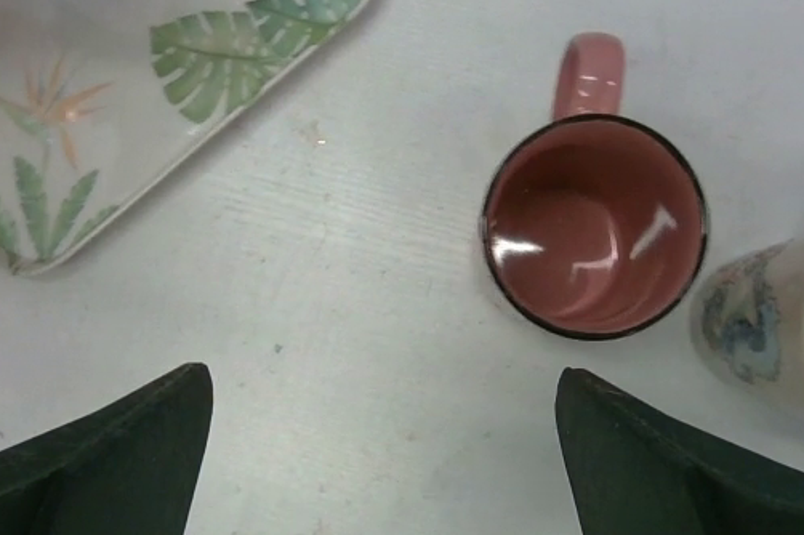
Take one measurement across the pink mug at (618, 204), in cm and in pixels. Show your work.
Actual size ≈ 8.2 cm
Endpoints: (518, 147), (704, 253)
Apparent size = √((704 - 518)² + (253 - 147)²) = 214 px
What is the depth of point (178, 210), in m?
0.377
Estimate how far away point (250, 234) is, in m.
0.373
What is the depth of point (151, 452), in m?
0.112
